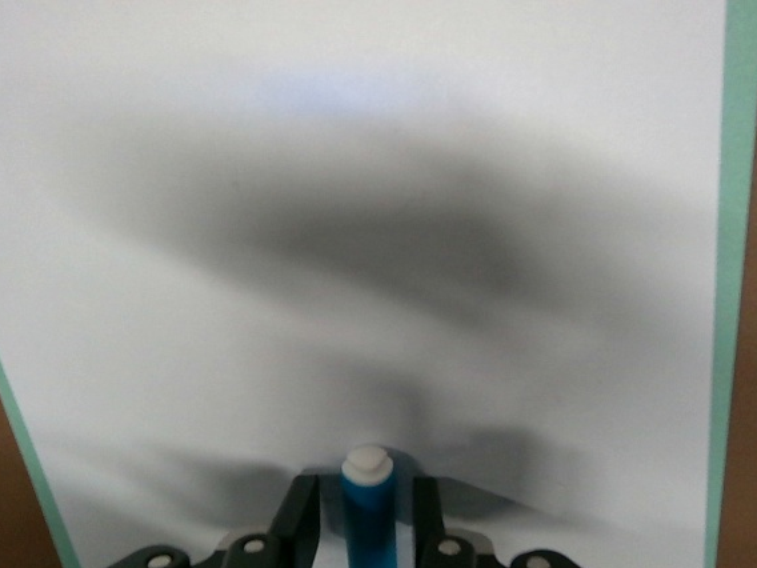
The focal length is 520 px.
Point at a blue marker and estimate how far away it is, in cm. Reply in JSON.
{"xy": [367, 467], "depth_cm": 14.9}
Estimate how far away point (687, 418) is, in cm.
15.1
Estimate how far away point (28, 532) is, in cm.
17.7
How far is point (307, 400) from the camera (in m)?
0.155
